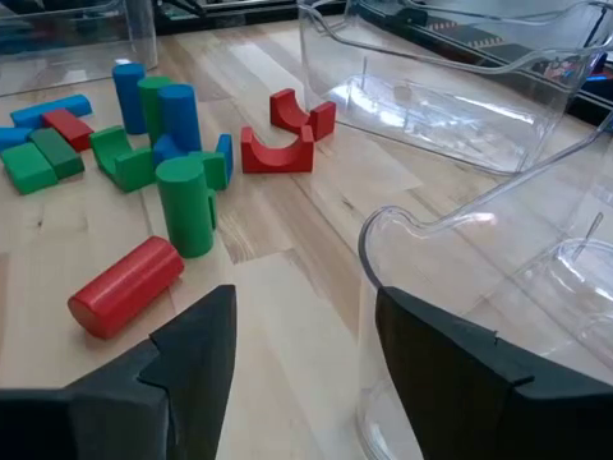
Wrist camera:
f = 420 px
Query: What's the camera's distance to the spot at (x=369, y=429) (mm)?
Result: 192 mm.
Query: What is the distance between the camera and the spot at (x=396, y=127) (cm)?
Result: 41.5 cm.
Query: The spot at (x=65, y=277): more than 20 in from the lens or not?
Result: Nope.
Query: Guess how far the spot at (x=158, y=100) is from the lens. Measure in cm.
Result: 33.1 cm.
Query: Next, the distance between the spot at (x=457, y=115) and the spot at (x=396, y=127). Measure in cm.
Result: 7.7 cm.
